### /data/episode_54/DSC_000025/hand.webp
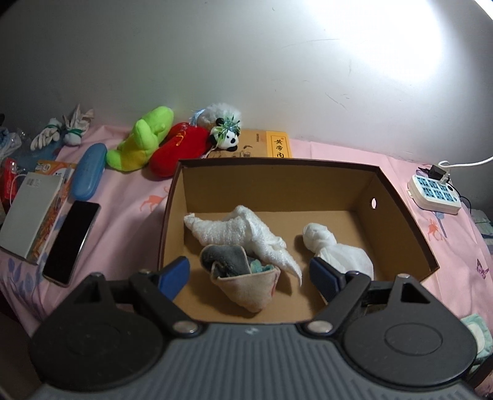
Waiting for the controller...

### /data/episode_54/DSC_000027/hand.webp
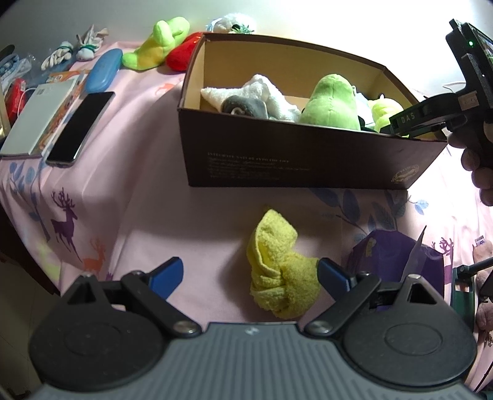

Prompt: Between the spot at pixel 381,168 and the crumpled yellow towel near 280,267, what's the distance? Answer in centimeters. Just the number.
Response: 17.3

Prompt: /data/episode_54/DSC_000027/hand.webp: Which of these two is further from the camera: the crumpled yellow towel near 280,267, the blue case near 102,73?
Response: blue case

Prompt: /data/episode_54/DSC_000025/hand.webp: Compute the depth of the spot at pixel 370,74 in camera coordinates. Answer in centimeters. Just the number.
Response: 44.3

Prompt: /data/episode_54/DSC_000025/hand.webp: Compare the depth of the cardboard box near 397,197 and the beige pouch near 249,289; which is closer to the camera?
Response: beige pouch

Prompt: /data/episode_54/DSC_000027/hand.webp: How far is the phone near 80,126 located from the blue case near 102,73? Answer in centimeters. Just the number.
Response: 14.5

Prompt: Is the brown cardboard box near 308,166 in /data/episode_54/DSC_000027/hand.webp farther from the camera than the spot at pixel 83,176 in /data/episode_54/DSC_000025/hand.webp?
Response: no

